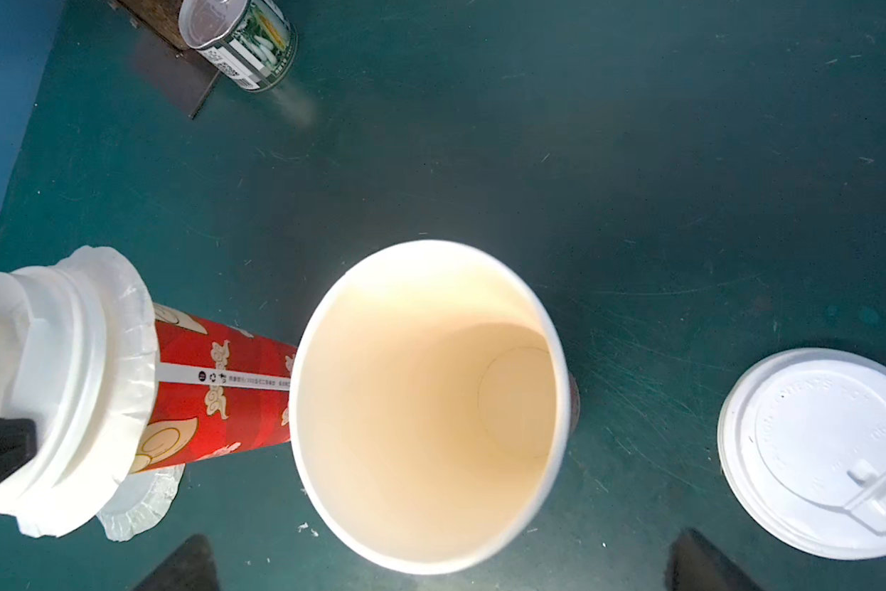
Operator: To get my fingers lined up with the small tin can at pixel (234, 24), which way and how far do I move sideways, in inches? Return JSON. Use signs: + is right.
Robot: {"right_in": -6.3}
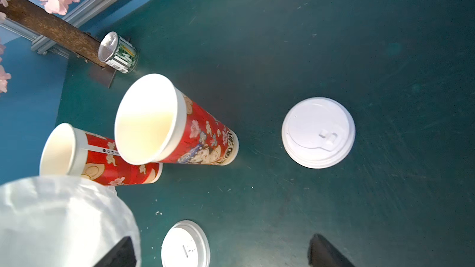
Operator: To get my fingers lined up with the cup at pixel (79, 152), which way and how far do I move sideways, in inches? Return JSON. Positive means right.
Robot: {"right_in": -7.3}
